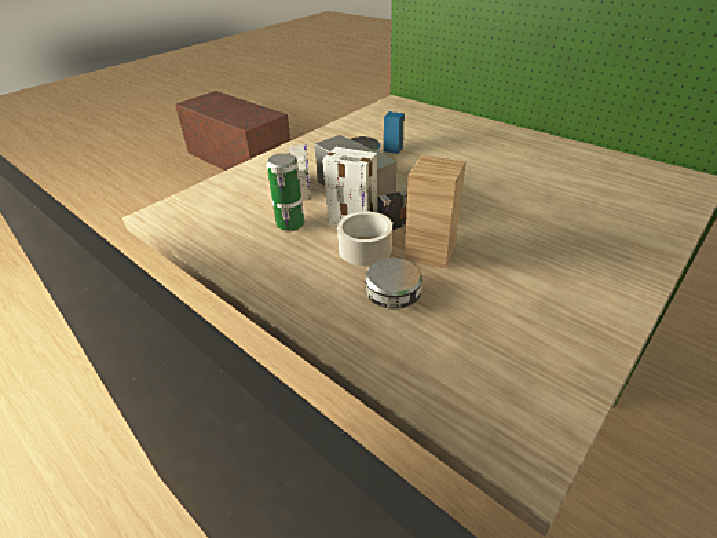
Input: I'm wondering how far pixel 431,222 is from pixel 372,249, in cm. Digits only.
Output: 10
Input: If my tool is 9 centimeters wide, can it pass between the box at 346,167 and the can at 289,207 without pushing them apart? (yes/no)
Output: No
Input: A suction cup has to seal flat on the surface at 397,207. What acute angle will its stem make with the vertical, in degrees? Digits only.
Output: 89
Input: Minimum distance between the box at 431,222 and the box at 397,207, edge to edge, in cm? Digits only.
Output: 4
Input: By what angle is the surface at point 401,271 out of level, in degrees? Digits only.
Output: 0
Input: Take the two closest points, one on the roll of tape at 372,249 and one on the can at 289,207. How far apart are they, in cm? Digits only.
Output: 9
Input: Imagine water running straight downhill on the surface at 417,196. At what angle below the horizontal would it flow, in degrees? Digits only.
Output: 90
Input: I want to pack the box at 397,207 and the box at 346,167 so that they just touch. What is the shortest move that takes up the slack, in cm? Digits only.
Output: 1
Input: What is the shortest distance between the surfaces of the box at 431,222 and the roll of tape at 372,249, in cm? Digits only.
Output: 3
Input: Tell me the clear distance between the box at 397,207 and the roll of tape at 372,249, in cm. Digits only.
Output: 1
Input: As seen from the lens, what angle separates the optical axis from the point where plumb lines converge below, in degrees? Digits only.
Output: 50
